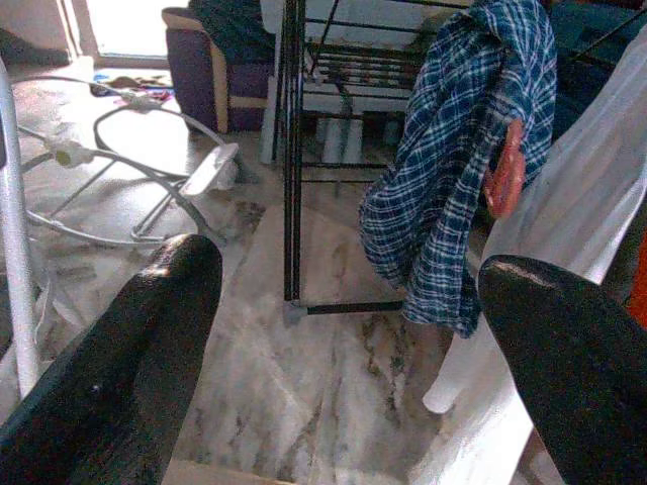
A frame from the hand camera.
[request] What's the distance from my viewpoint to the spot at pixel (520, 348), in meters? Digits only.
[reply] 0.085
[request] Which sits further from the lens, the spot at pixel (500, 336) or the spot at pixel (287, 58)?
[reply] spot at pixel (287, 58)
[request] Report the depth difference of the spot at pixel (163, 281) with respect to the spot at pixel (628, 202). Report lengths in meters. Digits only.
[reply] -0.309
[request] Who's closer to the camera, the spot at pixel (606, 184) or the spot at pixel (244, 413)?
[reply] spot at pixel (606, 184)
